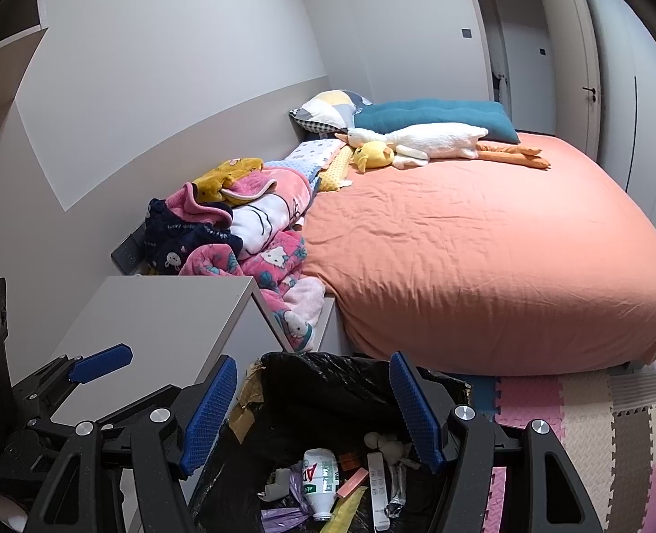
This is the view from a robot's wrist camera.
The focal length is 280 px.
the surface at (x=210, y=321) camera depth ... 0.364 metres
the surface at (x=249, y=280) observed depth ... 0.413 metres
nearest to cam (the surface at (x=415, y=327)|the surface at (x=379, y=116)) ... the surface at (x=415, y=327)
